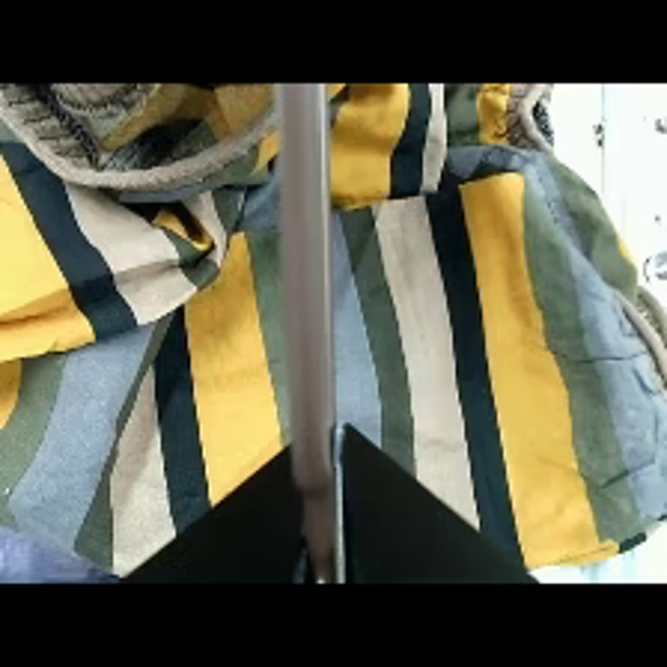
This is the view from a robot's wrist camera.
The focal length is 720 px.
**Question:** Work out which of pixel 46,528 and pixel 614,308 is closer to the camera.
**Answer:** Pixel 46,528

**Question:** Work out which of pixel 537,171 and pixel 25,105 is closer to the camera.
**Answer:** Pixel 25,105

